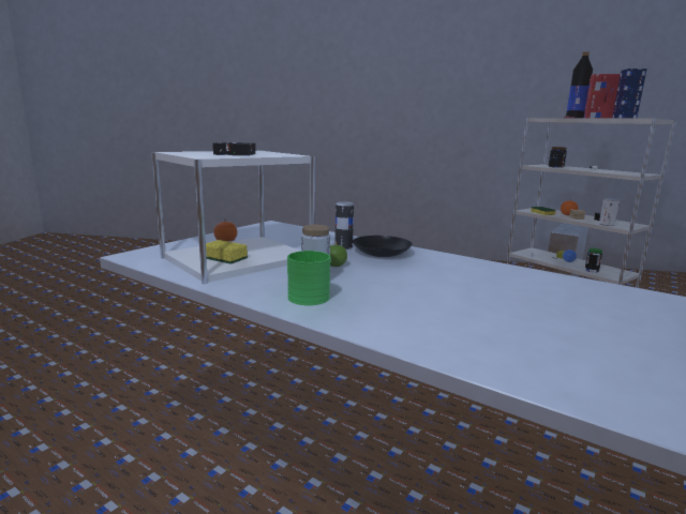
the sponge at (226, 252) observed depth ... 1.09 metres.
depth at the can at (344, 224) ... 1.29 metres.
pixel (339, 503) depth ... 1.43 metres.
